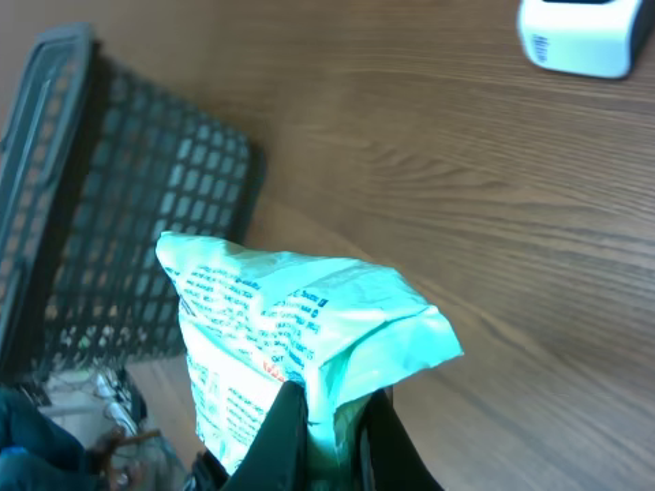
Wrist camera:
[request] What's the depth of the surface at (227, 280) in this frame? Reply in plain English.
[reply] The distance between the lens and the surface at (227, 280) is 0.110 metres.
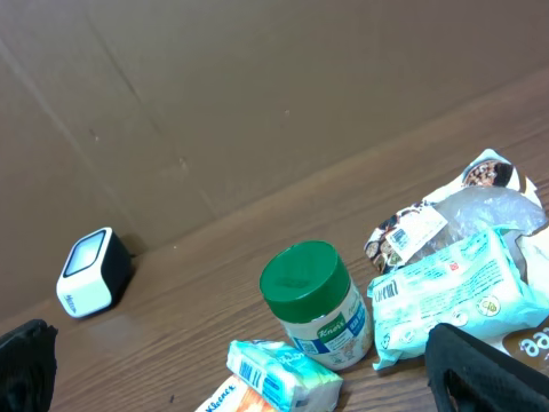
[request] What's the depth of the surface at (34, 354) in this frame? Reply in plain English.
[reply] The distance between the lens and the surface at (34, 354) is 0.078 metres.
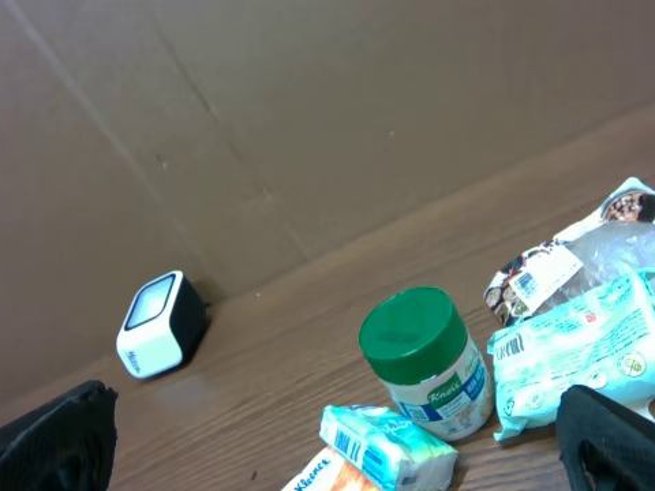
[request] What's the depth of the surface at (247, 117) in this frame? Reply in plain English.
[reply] The distance between the lens and the surface at (247, 117) is 0.585 metres.
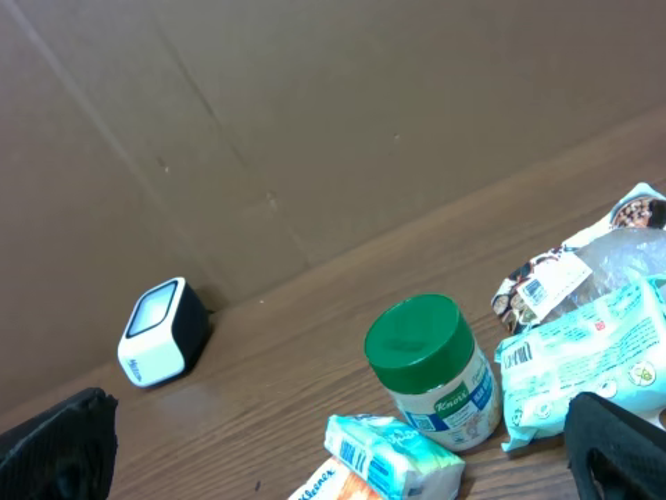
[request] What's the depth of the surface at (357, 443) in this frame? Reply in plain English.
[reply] The distance between the lens and the surface at (357, 443) is 0.272 metres.
